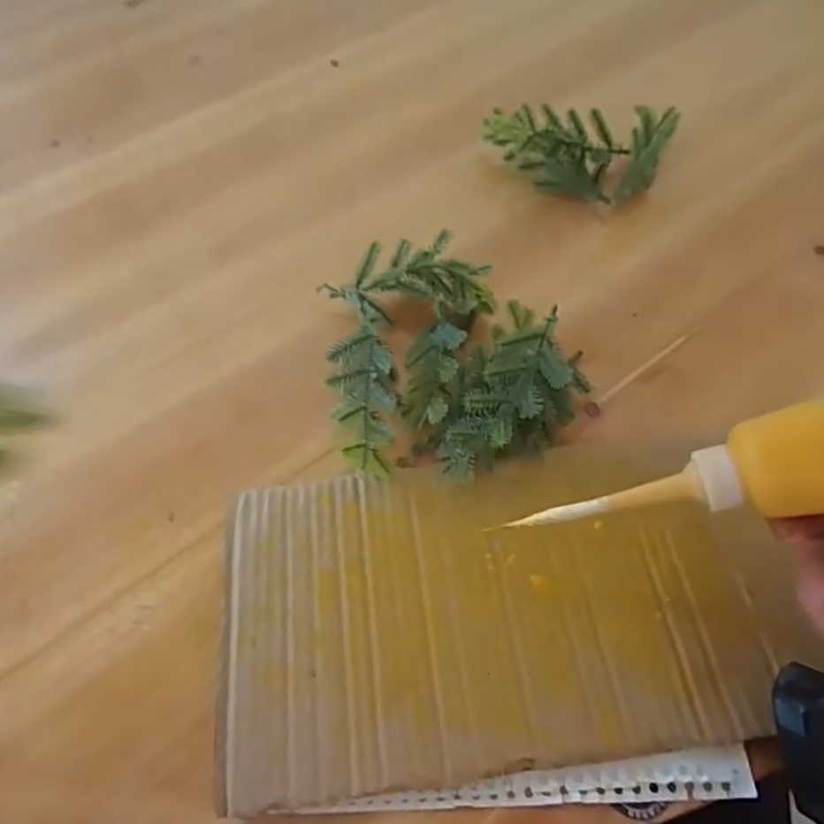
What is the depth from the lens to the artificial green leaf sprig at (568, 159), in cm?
48.1
